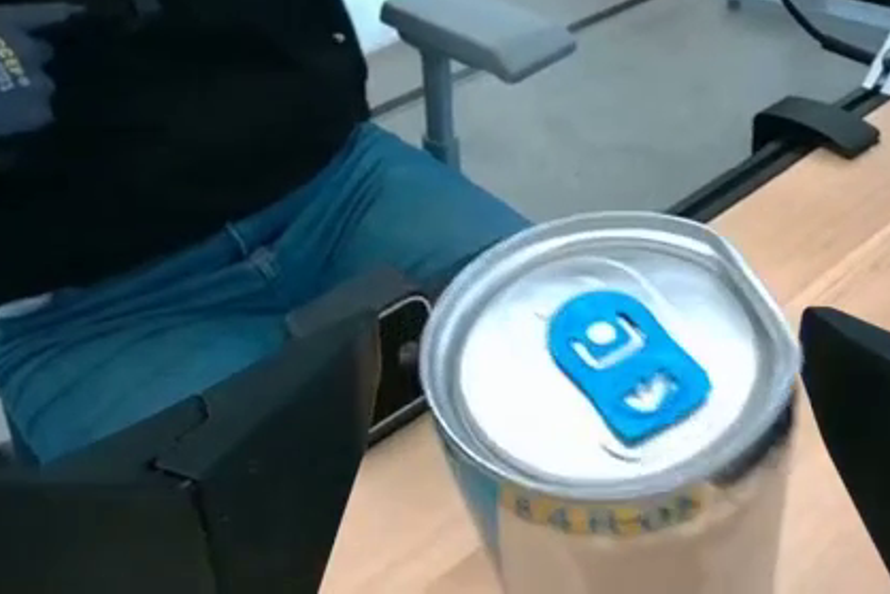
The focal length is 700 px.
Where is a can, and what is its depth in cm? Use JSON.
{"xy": [612, 348], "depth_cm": 9.5}
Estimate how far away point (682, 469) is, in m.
0.084
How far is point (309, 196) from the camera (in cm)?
64.1
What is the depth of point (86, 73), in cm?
48.1
